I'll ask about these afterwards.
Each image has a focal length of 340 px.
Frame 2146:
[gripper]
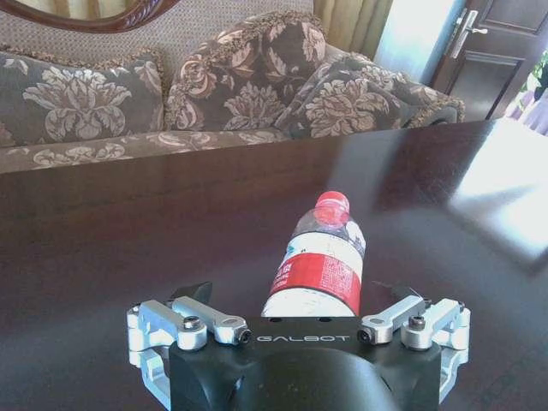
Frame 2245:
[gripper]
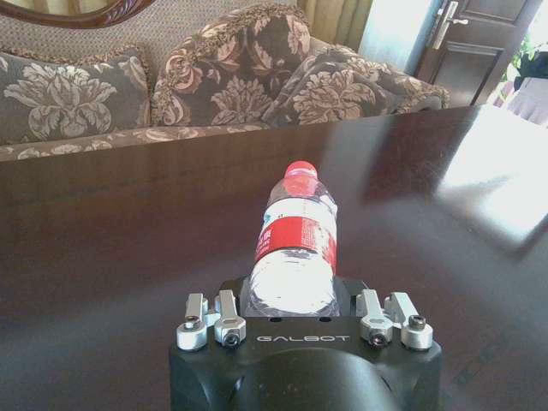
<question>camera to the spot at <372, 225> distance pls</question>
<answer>14.2 inches</answer>
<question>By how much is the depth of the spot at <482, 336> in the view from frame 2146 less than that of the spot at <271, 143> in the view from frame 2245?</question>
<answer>6.9 inches</answer>
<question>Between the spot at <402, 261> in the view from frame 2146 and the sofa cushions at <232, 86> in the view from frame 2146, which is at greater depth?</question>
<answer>the sofa cushions at <232, 86> in the view from frame 2146</answer>
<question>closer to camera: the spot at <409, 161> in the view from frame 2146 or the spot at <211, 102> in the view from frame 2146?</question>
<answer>the spot at <409, 161> in the view from frame 2146</answer>
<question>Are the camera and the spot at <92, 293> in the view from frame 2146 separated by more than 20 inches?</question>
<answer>nope</answer>
